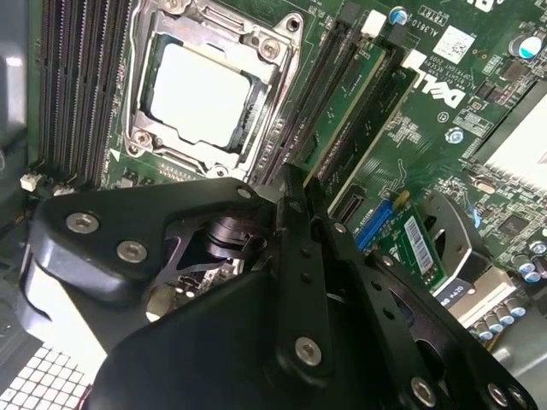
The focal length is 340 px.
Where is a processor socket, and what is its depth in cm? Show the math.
Pixel: (219, 70)
Edges: (142, 71), (282, 102)
Size in pixels = √((282 - 142)² + (102 - 71)²) = 143 px
Actual size ≈ 6.9 cm
Depth = focal length · actual size / size in pixels = 340 · 6.9 / 143 = 16.4 cm
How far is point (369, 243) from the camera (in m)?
0.19
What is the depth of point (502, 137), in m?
0.15
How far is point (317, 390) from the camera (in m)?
0.06
